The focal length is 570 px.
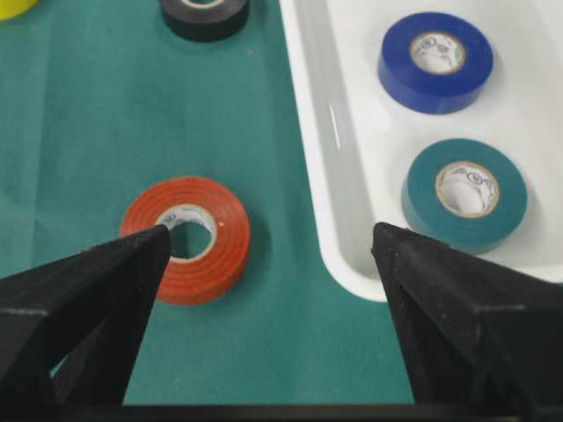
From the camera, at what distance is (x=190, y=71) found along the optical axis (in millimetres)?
394

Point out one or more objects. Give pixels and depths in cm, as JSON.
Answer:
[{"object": "orange tape", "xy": [224, 232], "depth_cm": 32.2}]

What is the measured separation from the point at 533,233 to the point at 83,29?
0.33 m

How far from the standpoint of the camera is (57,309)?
94mm

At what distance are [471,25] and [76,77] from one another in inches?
10.67

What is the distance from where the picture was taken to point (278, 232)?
0.34 meters

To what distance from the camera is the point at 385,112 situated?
0.38 m

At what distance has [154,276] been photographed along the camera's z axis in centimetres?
14.5

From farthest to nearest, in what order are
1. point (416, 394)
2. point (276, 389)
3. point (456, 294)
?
point (276, 389) → point (416, 394) → point (456, 294)

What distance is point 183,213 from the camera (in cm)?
33.4

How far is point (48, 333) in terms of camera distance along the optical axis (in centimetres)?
9.2

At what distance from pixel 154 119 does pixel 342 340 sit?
0.614ft

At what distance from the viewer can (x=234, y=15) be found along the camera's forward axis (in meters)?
0.40

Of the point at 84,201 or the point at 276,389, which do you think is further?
the point at 84,201

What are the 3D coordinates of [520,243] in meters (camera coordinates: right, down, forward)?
(0.144, 0.014, 0.339)

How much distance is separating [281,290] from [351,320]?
43 mm

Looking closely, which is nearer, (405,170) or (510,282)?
(510,282)

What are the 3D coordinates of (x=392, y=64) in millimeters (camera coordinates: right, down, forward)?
(75, -102, 374)
